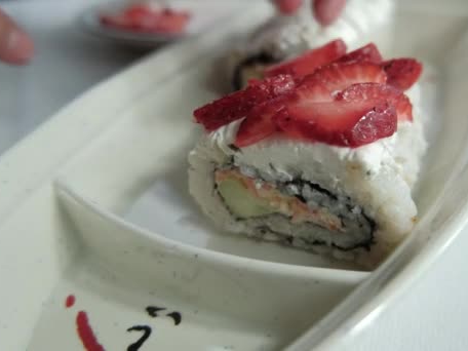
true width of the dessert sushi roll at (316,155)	0.045 m
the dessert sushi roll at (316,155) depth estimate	0.174 m
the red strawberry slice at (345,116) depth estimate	0.172 m
